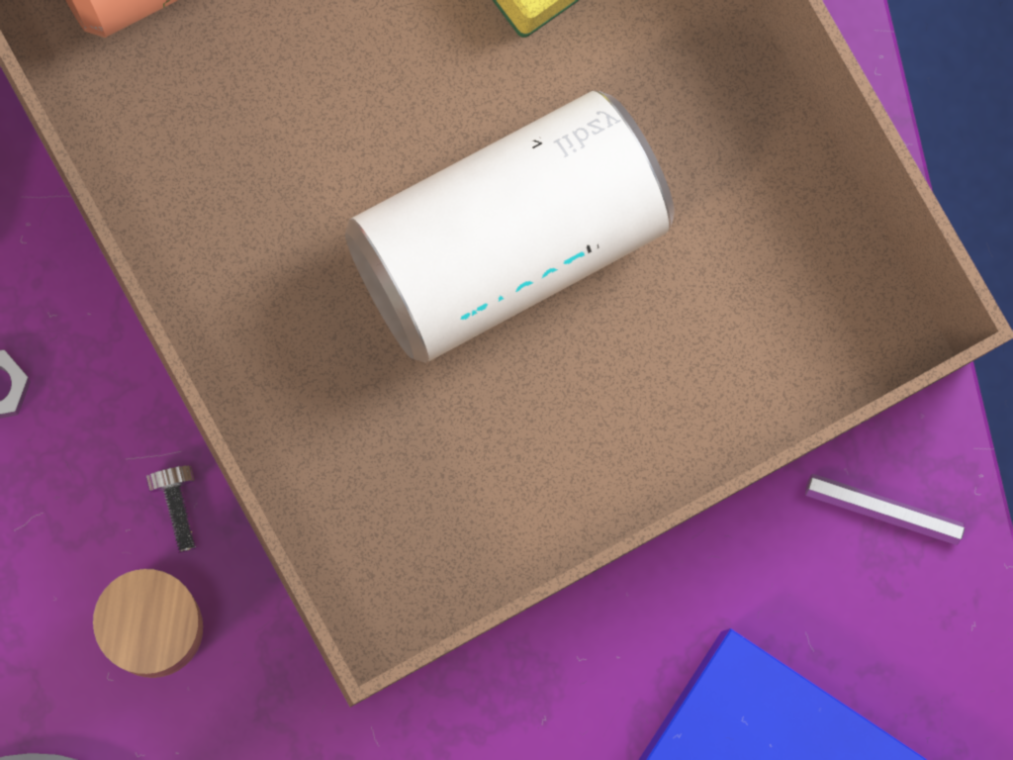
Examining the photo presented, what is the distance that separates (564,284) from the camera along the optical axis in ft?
3.660

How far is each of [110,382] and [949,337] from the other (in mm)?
353

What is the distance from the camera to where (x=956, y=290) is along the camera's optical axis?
3.665ft

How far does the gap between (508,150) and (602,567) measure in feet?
0.587

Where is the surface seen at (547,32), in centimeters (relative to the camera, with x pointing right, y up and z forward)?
(1.8, 14.8, 117.0)

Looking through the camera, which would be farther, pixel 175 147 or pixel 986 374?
pixel 986 374

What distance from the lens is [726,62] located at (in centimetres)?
117.4

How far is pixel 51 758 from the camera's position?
1101 millimetres

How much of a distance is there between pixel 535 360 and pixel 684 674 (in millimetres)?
145

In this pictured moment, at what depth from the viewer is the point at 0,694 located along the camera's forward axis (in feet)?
3.667

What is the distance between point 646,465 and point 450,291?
0.402 ft

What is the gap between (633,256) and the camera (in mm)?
1159

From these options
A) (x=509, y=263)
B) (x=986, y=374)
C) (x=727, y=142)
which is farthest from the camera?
(x=986, y=374)

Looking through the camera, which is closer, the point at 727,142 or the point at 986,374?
the point at 727,142

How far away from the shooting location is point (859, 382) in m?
1.159

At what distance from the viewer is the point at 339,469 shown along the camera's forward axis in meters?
1.138

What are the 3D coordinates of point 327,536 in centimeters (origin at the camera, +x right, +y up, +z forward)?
(-7.4, -6.5, 113.3)
